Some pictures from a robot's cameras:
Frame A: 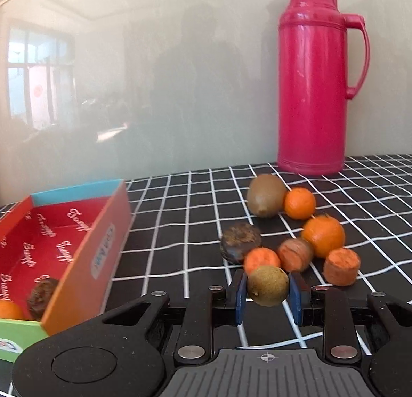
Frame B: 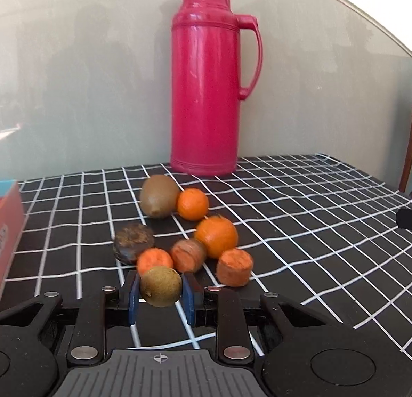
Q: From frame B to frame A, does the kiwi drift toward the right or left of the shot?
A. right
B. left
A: A
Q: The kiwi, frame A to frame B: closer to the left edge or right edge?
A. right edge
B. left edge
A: B
